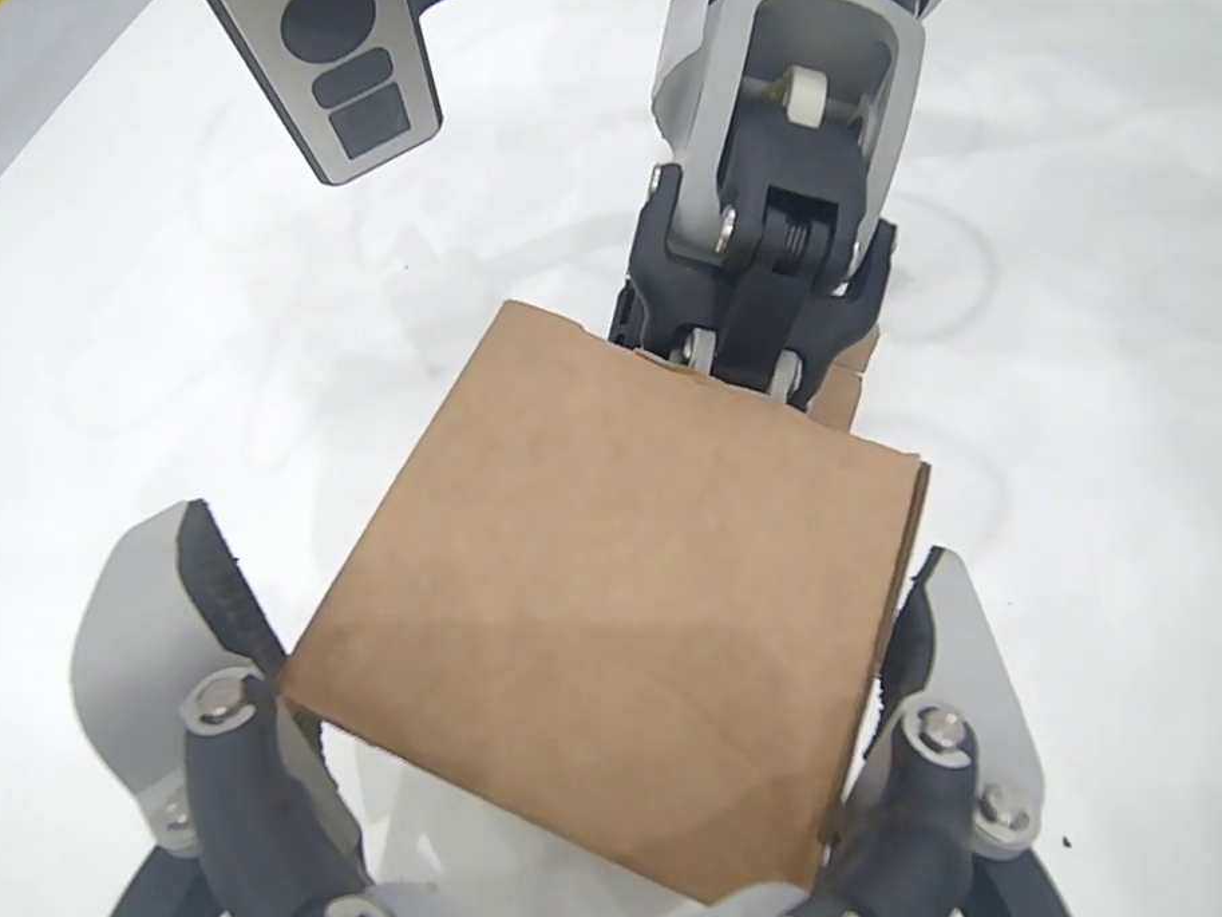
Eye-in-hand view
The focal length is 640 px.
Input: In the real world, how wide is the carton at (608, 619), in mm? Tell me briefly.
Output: The physical width of the carton at (608, 619) comes out to 80 mm.
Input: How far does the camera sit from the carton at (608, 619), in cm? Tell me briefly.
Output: In this image, the depth of the carton at (608, 619) is roughly 9.5 cm.
